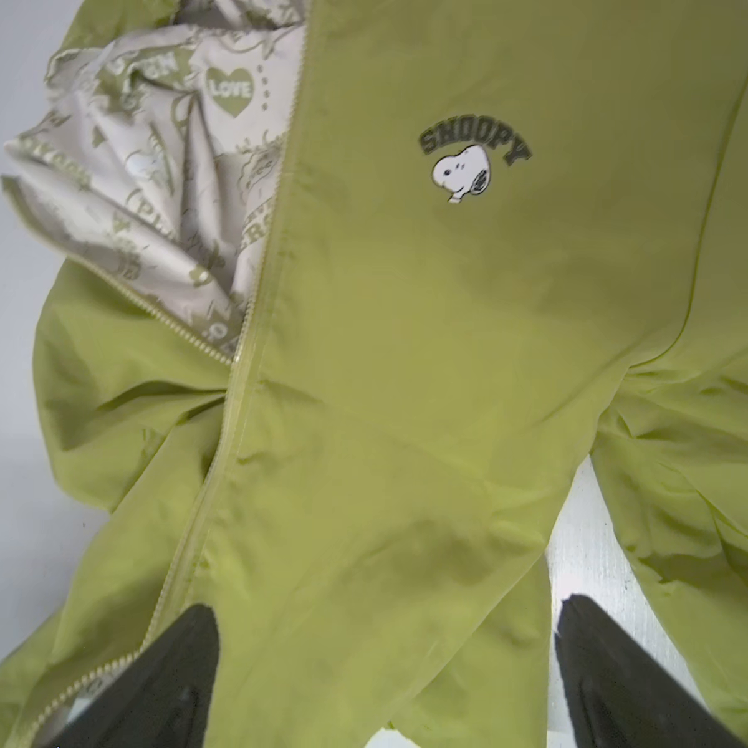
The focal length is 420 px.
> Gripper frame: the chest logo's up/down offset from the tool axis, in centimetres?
8.6 centimetres up.
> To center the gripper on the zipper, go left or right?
Left, that's it.
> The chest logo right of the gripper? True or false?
True.
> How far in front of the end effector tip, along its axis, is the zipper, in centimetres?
Close to 12.9 centimetres.
